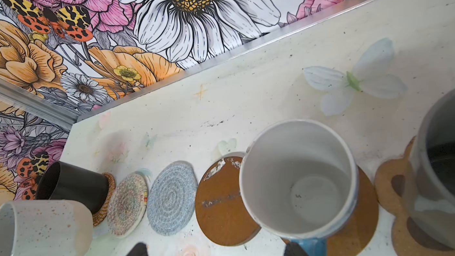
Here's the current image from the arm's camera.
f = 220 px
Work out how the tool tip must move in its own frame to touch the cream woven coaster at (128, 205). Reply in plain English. In the gripper's frame, the offset from the fingertips to the cream woven coaster at (128, 205) is 15.7cm left, 21.1cm down and 24.1cm forward.
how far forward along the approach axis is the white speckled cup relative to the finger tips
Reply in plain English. 11.4cm more.
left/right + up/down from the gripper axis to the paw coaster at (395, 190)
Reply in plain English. To center the paw coaster at (395, 190) on the tool axis, the gripper moves 17.4cm right and 5.4cm down.
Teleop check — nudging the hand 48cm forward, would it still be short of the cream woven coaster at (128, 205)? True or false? false
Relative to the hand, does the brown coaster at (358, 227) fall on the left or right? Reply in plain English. The answer is right.
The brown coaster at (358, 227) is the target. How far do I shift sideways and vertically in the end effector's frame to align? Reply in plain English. To center the brown coaster at (358, 227) on the tool axis, the gripper moves 13.9cm right and 8.4cm down.
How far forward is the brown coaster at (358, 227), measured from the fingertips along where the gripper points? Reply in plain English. Something like 8.4cm.
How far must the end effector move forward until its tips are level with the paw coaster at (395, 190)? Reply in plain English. Approximately 9.8cm.
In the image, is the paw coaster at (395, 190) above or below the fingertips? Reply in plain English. The paw coaster at (395, 190) appears above the fingertips in the image.
